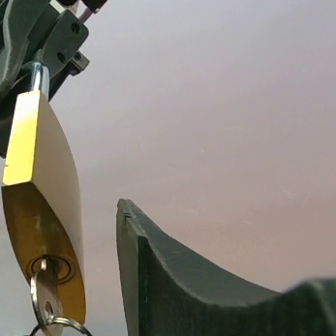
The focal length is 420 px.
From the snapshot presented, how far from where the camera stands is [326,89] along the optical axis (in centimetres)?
78.8

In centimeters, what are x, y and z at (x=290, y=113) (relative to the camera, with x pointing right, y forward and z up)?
(20.7, 78.7, 9.5)

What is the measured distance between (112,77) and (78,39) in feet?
1.52

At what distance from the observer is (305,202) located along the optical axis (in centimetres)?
82.7

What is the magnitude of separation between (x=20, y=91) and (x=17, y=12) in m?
0.07

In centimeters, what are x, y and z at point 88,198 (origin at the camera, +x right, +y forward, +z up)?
(-14.6, 75.7, -5.7)

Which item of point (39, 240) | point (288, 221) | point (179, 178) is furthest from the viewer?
point (288, 221)

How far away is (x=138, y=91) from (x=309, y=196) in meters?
0.36

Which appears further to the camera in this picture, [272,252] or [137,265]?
[272,252]

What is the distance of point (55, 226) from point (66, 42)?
0.564ft

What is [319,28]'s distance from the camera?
30.01 inches

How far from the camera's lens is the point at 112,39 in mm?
705

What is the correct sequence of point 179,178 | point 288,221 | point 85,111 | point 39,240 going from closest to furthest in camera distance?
point 39,240 < point 85,111 < point 179,178 < point 288,221

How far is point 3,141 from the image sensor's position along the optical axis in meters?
0.21

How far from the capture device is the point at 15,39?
20.7 centimetres

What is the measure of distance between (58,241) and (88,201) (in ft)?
2.15

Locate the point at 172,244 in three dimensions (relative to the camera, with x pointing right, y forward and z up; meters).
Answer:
(0.001, 0.103, -0.018)

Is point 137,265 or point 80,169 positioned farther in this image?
point 80,169

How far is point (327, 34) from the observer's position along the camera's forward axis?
2.516ft

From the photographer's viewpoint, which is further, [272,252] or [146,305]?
[272,252]

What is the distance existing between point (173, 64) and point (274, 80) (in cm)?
17.6

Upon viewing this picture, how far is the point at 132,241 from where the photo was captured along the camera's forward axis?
4.28 inches

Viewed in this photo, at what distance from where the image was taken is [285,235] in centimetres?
83.4
